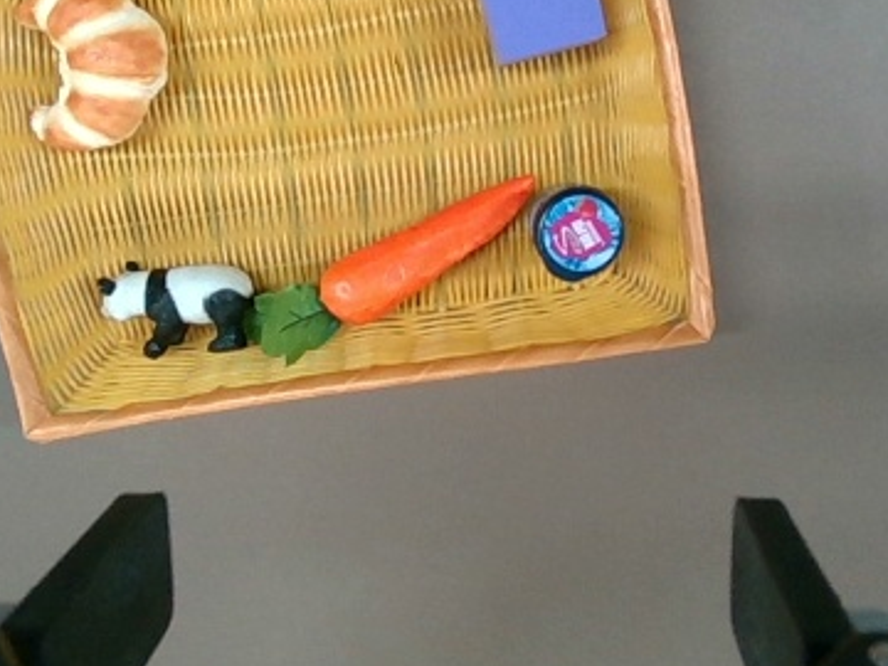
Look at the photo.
* **Cam-frame gripper up/down to face the basket at (336,102):** up
* **tool-frame planar gripper move to the croissant at (112,45) (centimeters; count right and up as positive):** [-21.1, 11.2]
* **remaining stroke from the jaw tips to the basket at (336,102) (centimeters):** 42.6
* **fingertips to the croissant at (112,45) along approach axis (centimeters):** 37.5
* **the basket at (336,102) left-right relation to gripper:** left
